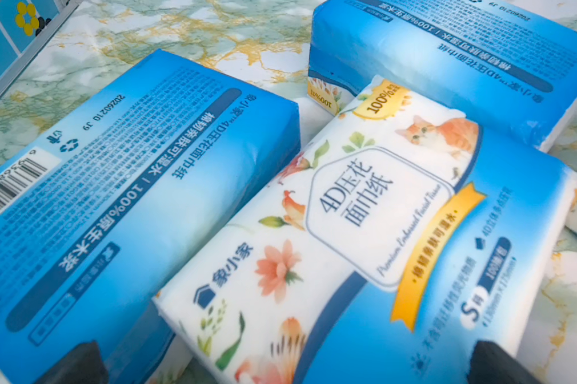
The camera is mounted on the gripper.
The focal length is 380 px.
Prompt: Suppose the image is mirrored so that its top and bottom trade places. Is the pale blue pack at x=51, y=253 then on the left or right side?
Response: Left.

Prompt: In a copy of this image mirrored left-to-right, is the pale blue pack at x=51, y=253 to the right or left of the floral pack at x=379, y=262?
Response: Right.

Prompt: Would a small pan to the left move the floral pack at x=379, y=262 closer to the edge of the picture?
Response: Yes.

